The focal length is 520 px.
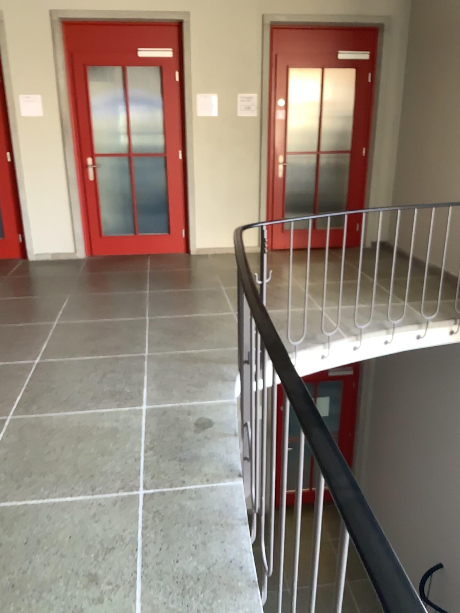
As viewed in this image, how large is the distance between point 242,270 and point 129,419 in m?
0.98

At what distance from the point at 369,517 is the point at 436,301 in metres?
3.27

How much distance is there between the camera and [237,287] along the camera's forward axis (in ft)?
7.64

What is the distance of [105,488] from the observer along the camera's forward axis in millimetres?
2166

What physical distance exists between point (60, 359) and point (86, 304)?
105 cm

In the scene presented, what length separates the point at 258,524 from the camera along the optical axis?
1663mm

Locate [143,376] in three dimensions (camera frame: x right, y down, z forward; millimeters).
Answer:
(-524, 429, 3102)

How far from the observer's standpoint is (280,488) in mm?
1278

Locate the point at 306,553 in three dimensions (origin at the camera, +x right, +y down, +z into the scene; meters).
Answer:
(0.16, 0.51, 1.06)

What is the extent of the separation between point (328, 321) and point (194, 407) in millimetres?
1592

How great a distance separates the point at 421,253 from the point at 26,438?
281cm

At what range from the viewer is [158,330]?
148 inches

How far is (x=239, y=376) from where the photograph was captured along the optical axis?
1821 millimetres

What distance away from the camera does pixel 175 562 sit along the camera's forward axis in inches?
71.1

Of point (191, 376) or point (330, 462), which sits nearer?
point (330, 462)

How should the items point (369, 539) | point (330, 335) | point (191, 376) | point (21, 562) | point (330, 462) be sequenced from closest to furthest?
point (369, 539) → point (330, 462) → point (21, 562) → point (191, 376) → point (330, 335)

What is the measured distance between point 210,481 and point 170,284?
2.82 metres

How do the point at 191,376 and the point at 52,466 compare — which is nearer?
the point at 52,466

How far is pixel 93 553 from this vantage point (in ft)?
6.07

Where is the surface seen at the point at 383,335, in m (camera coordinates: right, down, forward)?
(1.13, 0.23, 3.84)

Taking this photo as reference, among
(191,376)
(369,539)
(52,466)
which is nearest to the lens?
(369,539)

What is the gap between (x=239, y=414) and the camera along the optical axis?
1.78m
